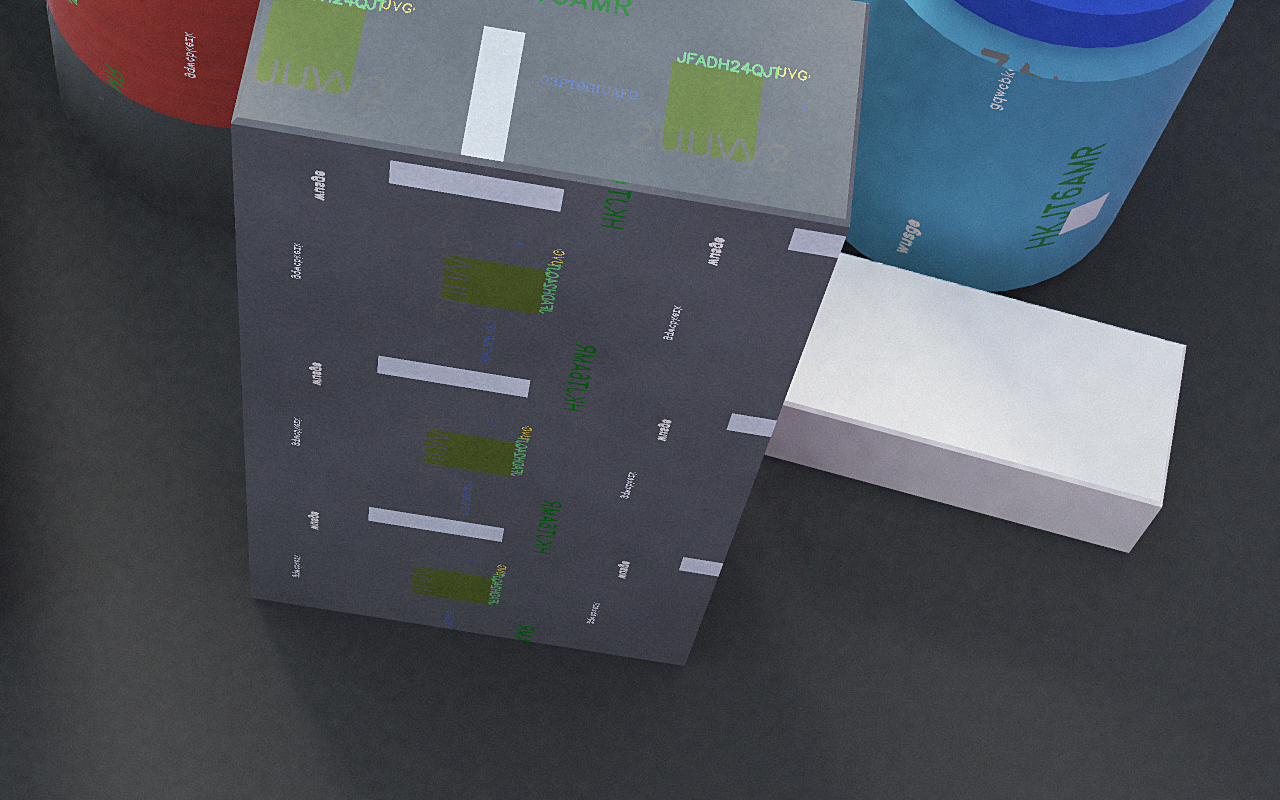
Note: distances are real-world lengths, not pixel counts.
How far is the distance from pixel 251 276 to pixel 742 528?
171 mm

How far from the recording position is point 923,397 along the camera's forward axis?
0.533m

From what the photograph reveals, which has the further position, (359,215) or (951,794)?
(951,794)

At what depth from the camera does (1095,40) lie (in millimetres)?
489

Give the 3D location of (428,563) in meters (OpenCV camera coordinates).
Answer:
(-0.042, 0.032, 0.494)

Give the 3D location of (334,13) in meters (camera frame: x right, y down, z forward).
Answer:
(-0.046, -0.058, 0.373)

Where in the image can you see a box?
(984, 403)

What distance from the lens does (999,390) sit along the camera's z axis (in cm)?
53.6

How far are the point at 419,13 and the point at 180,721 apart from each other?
0.190 m

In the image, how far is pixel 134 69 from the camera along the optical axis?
515 millimetres

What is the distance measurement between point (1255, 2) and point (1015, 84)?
0.155 m

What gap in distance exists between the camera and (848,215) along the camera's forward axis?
1.209 feet

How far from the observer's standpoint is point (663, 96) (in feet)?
1.226

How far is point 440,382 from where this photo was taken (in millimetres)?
426

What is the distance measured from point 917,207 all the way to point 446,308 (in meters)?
0.172

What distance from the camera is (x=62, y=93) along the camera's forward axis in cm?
56.2

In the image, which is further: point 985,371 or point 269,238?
point 985,371

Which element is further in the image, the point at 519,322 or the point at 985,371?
the point at 985,371
